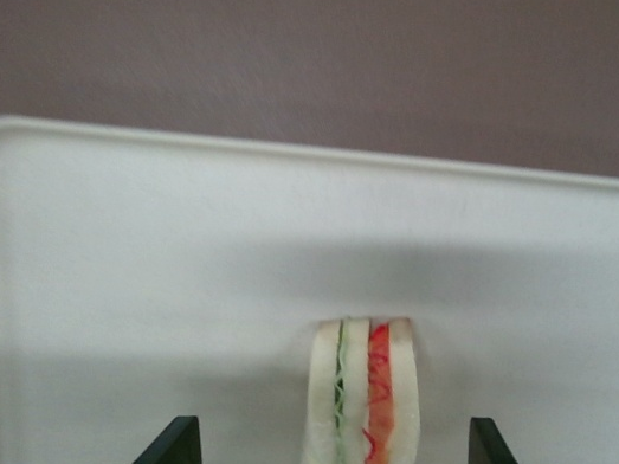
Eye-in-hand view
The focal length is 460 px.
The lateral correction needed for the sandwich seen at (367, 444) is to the right.
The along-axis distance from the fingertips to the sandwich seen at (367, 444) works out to 0.02 meters.
